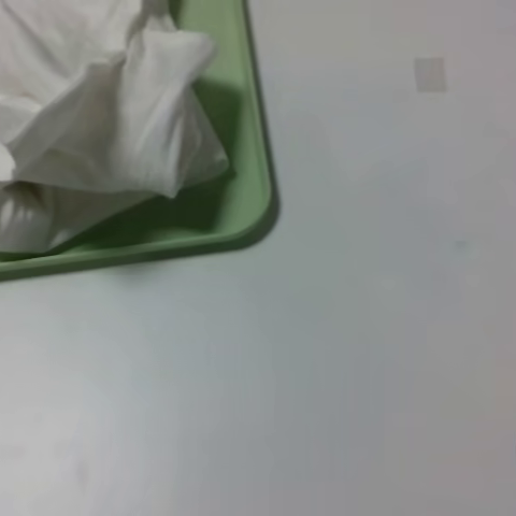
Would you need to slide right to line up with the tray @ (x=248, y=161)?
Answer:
Yes.
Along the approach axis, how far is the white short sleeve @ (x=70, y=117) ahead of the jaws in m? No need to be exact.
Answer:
0.22 m.
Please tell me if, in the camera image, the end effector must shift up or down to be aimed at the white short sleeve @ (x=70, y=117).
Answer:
Up.
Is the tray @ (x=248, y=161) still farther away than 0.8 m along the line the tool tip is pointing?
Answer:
No.
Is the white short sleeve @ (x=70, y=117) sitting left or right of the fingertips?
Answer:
Left.
